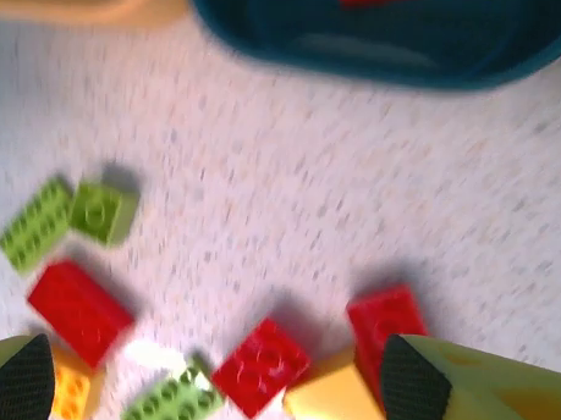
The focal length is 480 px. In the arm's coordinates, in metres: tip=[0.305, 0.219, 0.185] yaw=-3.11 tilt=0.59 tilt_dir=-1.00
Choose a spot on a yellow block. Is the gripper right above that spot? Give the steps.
Yellow block: pixel (334, 408)
Going straight down, the gripper lands at: (321, 257)
Gap right in the image ≈ 0.008 m
Gap up in the image ≈ -0.068 m
Image right, in the arm's axes = (cos(yaw), sin(yaw)) = (cos(-3.11), sin(-3.11)) = (-1.000, -0.032)
Image up, in the arm's axes = (-sin(yaw), cos(yaw)) = (0.032, -1.000)
Move = gap right × image right + gap up × image up = 0.008 × (-1.000, -0.032) + (-0.068) × (0.032, -1.000) = (-0.010, 0.068) m
Target = tip + move = (0.305, 0.219) + (-0.010, 0.068) = (0.295, 0.287) m
Distance to move = √((-0.010)² + 0.068²) = 0.069 m
Lined up (within 0.02 m)? 0.069 ≥ 0.02, so no
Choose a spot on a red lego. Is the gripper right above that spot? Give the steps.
Red lego: pixel (269, 363)
Going straight down, the gripper lands at: (321, 257)
Gap right in the image ≈ -0.025 m
Gap up in the image ≈ -0.053 m
Image right, in the arm's axes = (cos(yaw), sin(yaw)) = (cos(-3.11), sin(-3.11)) = (-1.000, -0.032)
Image up, in the arm's axes = (-sin(yaw), cos(yaw)) = (0.032, -1.000)
Move = gap right × image right + gap up × image up = -0.025 × (-1.000, -0.032) + (-0.053) × (0.032, -1.000) = (0.023, 0.054) m
Target = tip + move = (0.305, 0.219) + (0.023, 0.054) = (0.328, 0.273) m
Distance to move = √(0.023² + 0.054²) = 0.059 m
Lined up (within 0.02 m)? 0.059 ≥ 0.02, so no
